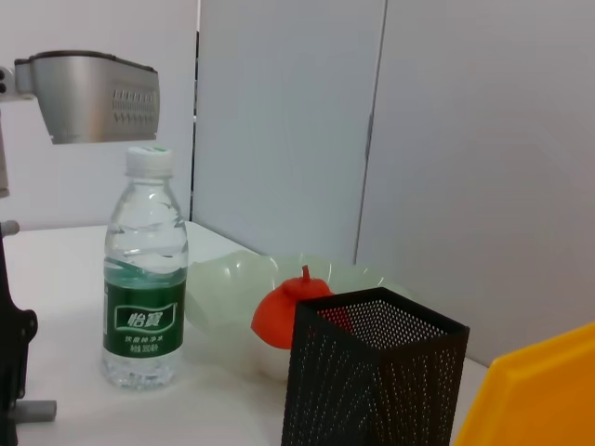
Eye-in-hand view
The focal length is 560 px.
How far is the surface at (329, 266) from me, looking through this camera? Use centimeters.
About 60.1 cm.
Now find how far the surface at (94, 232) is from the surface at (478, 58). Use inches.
About 22.8 in.
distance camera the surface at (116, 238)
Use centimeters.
About 40.0 cm.
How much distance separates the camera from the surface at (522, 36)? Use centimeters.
About 46.8 cm.
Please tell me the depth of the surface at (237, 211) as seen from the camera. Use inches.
About 33.0 in.
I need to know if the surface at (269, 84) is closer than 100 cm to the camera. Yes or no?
Yes.
